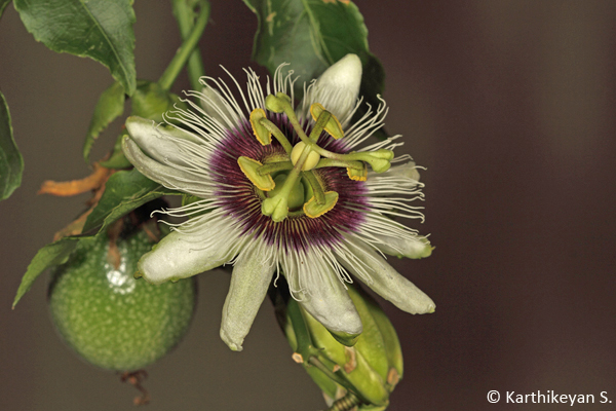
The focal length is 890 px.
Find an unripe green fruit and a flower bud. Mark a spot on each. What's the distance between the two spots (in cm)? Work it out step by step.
Unripe green fruit: at (117, 305), depth ≈ 22.7 cm
Flower bud: at (354, 362), depth ≈ 21.0 cm
Gap in the image plane ≈ 6.1 cm
Depth gap = 22.7 − 21.0 = 1.7 cm
Distance = √(gap in the image plane² + depth gap²) = √(6.1² + 1.7²) = 6.3 cm
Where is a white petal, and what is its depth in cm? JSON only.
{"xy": [245, 295], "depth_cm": 19.2}
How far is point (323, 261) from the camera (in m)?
0.204
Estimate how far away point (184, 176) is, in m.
0.196
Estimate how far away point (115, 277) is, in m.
0.228
